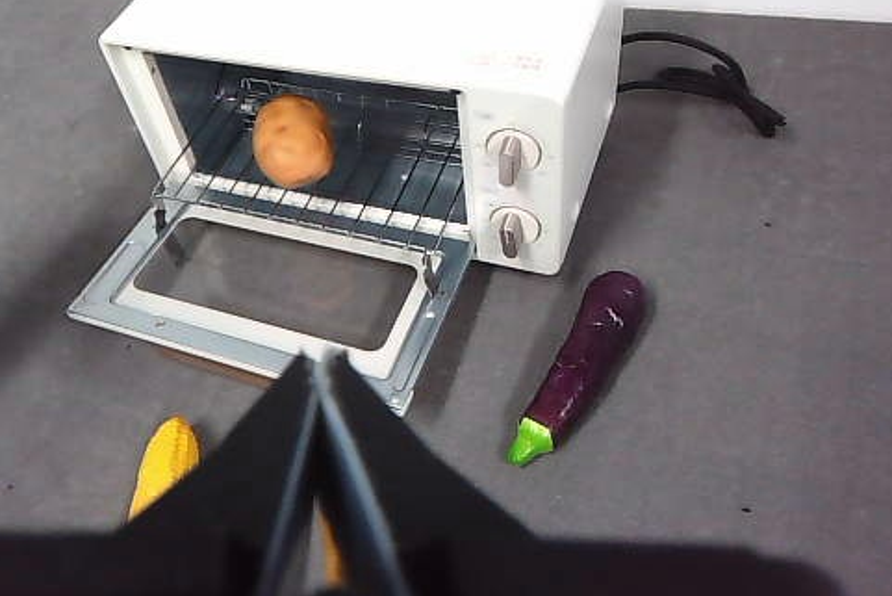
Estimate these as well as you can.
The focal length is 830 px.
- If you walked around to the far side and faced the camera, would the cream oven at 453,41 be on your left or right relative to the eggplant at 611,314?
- Right.
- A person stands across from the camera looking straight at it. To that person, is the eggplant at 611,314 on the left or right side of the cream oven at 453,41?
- Left.
